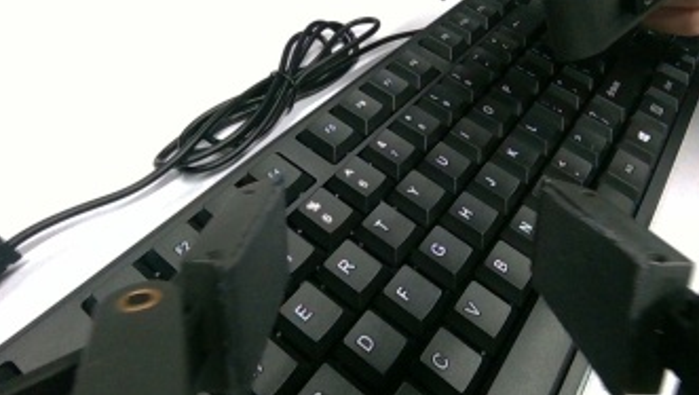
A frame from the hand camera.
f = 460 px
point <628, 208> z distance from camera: 0.167 meters
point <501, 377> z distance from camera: 0.126 meters
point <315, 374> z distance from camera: 0.121 meters
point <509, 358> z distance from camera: 0.129 meters
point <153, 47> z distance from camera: 0.229 meters
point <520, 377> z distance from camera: 0.126 meters
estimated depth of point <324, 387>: 0.119 meters
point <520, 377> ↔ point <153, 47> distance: 0.217 meters
